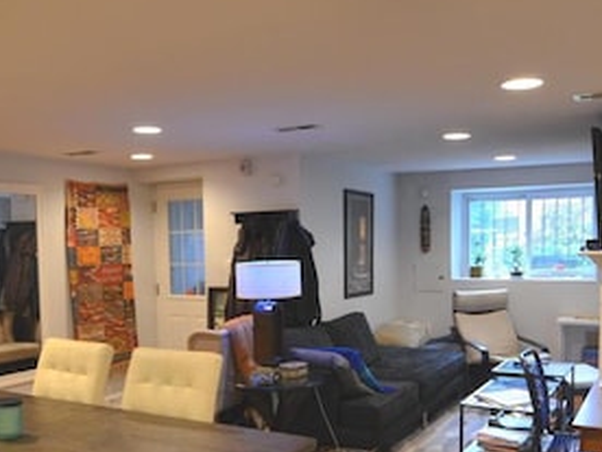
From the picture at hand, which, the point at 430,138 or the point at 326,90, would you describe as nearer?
the point at 326,90

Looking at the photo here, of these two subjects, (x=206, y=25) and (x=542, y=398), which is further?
(x=542, y=398)

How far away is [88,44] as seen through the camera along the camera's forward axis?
2.35 meters

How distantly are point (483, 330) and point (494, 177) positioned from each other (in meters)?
1.65

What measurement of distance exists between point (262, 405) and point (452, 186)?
155 inches

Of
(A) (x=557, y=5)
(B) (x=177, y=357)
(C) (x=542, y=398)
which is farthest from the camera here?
(C) (x=542, y=398)

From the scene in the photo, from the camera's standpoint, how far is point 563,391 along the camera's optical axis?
4.02 m

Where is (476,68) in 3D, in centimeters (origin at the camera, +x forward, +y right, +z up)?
(287, 70, 62)

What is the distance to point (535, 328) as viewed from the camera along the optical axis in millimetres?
6976

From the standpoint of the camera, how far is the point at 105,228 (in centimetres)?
573

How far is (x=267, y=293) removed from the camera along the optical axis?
448 cm

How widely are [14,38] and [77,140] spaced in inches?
86.0

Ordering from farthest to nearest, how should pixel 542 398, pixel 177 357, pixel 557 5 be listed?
pixel 542 398
pixel 177 357
pixel 557 5

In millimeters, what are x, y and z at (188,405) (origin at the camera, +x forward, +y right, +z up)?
(2726, -464, -739)

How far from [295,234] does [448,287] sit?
9.13ft

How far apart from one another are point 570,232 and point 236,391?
4332 millimetres

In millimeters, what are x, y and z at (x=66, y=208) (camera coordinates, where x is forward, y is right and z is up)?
(5436, -1896, 130)

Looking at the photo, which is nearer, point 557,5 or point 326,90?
point 557,5

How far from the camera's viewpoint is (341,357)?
4375 millimetres

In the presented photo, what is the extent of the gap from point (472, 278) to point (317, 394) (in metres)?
3.51

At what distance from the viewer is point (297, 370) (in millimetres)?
4000

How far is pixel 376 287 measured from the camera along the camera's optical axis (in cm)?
694

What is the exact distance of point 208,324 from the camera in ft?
19.0
